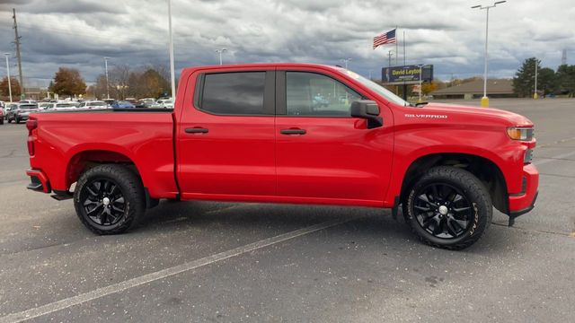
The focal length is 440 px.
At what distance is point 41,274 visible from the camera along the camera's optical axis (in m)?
3.84

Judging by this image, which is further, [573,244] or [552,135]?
[552,135]

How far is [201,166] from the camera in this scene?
15.2 ft

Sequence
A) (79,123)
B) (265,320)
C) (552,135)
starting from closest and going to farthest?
(265,320) → (79,123) → (552,135)

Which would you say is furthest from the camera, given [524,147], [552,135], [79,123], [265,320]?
[552,135]

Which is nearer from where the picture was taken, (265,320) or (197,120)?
(265,320)

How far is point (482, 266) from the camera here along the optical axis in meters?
3.93

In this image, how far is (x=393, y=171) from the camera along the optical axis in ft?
14.1

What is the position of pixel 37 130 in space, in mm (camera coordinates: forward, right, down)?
(4969, -2817, -349)

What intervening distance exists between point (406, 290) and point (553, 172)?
6.38 metres

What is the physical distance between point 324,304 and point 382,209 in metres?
2.87

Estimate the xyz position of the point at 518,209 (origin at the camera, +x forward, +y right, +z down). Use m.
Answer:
(4.16, 2.18, 0.45)

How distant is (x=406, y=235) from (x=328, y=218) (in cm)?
106

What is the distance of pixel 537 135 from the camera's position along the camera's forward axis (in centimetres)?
1575

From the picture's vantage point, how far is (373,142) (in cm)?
428

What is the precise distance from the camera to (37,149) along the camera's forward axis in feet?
16.4

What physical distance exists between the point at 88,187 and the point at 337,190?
2.76m

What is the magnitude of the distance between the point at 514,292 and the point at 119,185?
3908 mm

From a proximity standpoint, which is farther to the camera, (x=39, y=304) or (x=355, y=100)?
(x=355, y=100)

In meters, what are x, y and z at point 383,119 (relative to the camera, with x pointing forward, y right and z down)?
(4.26, 0.92, -0.40)

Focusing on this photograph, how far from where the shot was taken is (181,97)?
4.75m

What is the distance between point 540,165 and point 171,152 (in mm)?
7849

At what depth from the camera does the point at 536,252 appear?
4.25 metres
